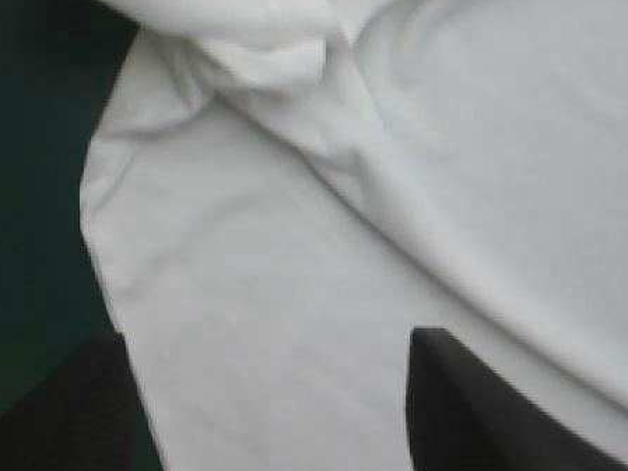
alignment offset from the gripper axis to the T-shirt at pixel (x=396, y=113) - right: 5.7 cm / up: 0.1 cm
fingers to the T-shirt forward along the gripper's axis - 18.8 cm
